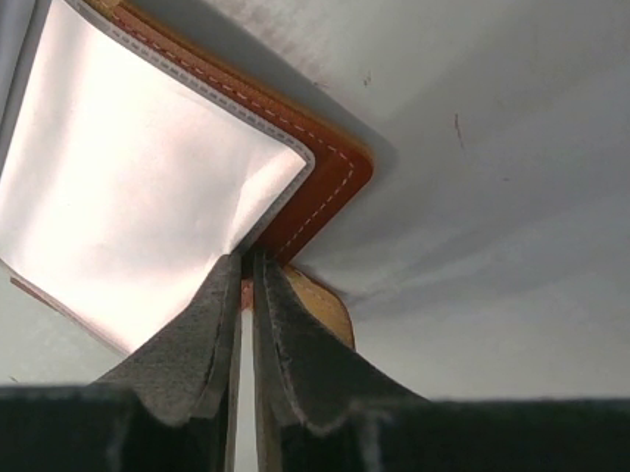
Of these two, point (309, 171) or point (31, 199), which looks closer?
point (309, 171)

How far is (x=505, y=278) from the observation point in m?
0.140

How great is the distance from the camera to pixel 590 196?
4.78 inches

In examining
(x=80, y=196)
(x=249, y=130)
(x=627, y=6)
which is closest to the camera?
(x=627, y=6)

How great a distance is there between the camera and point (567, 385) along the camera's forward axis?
156mm

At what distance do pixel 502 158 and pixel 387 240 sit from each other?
0.104ft

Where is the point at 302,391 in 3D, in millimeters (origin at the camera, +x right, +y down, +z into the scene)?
(-2, 18, 74)

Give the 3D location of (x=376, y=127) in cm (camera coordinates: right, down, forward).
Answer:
(1.1, -2.1, 12.3)

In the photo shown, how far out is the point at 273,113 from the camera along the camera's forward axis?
12.1 cm

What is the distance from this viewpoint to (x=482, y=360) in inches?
6.22

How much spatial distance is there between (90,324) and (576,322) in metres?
0.127

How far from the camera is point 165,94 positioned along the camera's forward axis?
0.123 m

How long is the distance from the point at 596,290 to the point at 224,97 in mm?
85

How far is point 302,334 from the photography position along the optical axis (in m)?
0.096

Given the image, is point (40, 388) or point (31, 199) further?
point (31, 199)

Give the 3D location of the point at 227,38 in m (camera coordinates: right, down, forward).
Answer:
(-0.017, -0.038, 0.118)

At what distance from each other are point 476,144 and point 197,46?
0.184 feet

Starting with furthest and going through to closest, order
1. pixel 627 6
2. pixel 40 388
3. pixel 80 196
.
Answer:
1. pixel 80 196
2. pixel 627 6
3. pixel 40 388

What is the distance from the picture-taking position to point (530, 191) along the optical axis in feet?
0.406

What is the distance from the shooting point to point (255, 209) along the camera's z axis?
135 mm

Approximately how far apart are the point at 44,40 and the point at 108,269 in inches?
2.49

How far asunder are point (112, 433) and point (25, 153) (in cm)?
12.9

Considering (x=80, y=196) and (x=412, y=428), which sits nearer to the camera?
(x=412, y=428)
